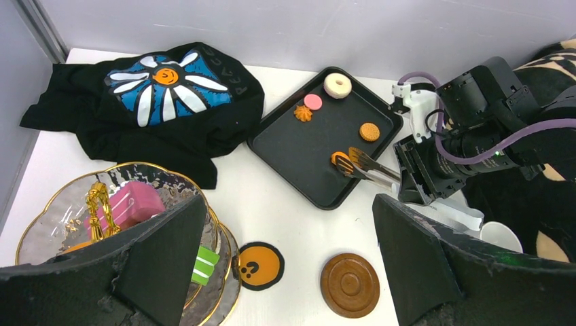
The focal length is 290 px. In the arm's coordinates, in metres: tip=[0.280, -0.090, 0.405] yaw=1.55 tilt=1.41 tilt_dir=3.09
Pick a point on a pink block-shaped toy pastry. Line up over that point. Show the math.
Pink block-shaped toy pastry: pixel (136, 204)
Going straight down, the gripper lands at: (241, 291)
Gap right in the image ≈ -0.110 m
Gap up in the image ≈ 0.038 m
Image right, in the arm's axes = (cos(yaw), sin(yaw)) = (cos(1.55), sin(1.55)) = (0.021, 1.000)
Image up, in the arm's axes = (-sin(yaw), cos(yaw)) = (-1.000, 0.021)
Move = gap right * image right + gap up * image up = -0.110 * (0.021, 1.000) + 0.038 * (-1.000, 0.021) = (-0.040, -0.109) m
Goal = tip + move = (0.280, -0.090) + (-0.040, -0.109) = (0.240, -0.199) m
Length of the move = sqrt((-0.040)^2 + (-0.109)^2) = 0.116 m
Lined up before the move (within 0.02 m)? 0.116 >= 0.02, so no
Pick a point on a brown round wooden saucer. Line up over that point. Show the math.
Brown round wooden saucer: pixel (348, 278)
Going straight down, the gripper lands at: (241, 291)
Gap right in the image ≈ 0.189 m
Gap up in the image ≈ 0.024 m
Image right, in the arm's axes = (cos(yaw), sin(yaw)) = (cos(1.55), sin(1.55)) = (0.021, 1.000)
Image up, in the arm's axes = (-sin(yaw), cos(yaw)) = (-1.000, 0.021)
Move = gap right * image right + gap up * image up = 0.189 * (0.021, 1.000) + 0.024 * (-1.000, 0.021) = (-0.020, 0.190) m
Goal = tip + move = (0.280, -0.090) + (-0.020, 0.190) = (0.260, 0.100) m
Length of the move = sqrt((-0.020)^2 + 0.190^2) = 0.191 m
Lined up before the move (within 0.02 m)? 0.191 >= 0.02, so no
